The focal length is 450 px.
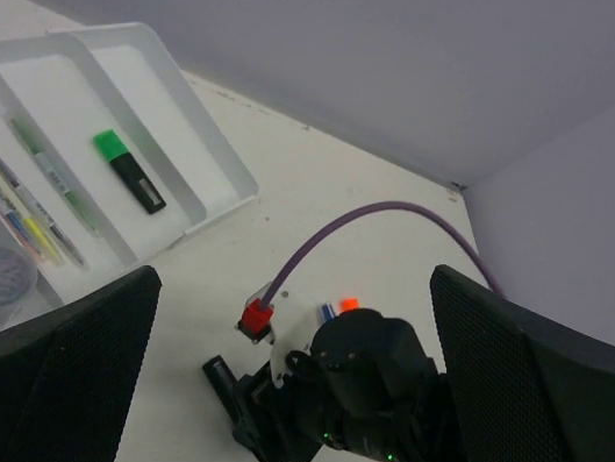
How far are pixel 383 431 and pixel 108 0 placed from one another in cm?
59.3

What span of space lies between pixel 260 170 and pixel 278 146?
2.63 inches

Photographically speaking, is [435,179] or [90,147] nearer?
[90,147]

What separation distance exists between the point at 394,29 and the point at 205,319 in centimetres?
48.3

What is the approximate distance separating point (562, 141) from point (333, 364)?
0.847m

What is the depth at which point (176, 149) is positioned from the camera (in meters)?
0.574

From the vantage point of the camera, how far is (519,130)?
2.950 ft

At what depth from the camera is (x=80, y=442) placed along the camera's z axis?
103 millimetres

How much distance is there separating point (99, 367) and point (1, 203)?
38.7 centimetres

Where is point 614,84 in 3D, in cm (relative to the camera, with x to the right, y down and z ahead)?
(55.5, -26.5, 79.7)

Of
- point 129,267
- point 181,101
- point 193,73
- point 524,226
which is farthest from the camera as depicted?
point 524,226

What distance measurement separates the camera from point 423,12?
2.065ft

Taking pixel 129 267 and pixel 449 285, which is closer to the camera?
pixel 449 285

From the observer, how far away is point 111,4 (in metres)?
0.580

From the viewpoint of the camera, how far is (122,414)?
0.125m

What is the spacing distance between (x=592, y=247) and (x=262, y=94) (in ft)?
2.159

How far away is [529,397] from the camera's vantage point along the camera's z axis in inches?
3.30

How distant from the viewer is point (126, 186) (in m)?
0.508

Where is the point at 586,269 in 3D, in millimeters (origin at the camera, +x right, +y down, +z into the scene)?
(515, 71, 824)

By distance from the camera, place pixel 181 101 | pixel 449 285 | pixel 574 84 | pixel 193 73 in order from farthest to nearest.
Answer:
1. pixel 574 84
2. pixel 193 73
3. pixel 181 101
4. pixel 449 285

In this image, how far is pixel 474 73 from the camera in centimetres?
74.7

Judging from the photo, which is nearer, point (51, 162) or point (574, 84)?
point (51, 162)

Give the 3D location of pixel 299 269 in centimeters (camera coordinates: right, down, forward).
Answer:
(-1.1, 5.2, 62.5)
